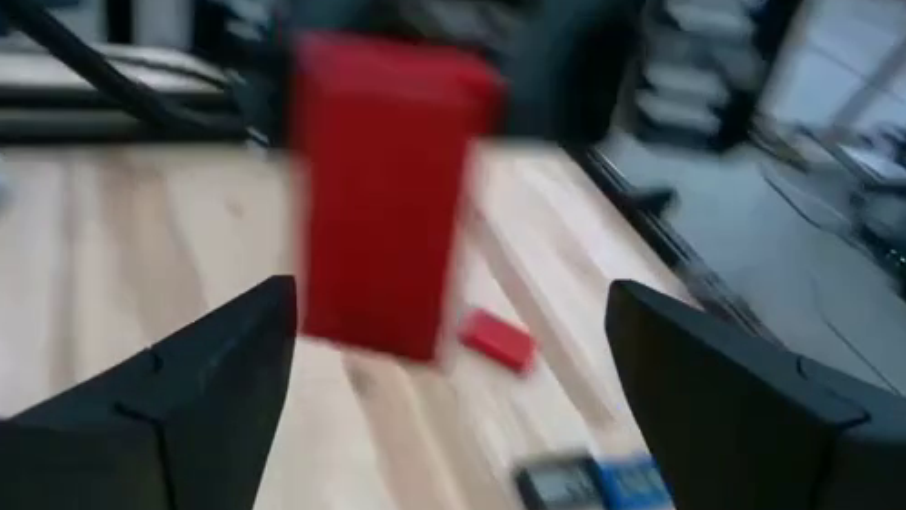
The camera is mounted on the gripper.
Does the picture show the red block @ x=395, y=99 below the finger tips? No.
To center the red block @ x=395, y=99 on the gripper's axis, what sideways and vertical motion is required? 1.1 centimeters to the left / 3.5 centimeters up.
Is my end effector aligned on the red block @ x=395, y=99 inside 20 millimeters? No.
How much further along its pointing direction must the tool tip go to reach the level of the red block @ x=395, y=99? About 1.2 centimeters.
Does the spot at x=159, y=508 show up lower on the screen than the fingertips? Yes.
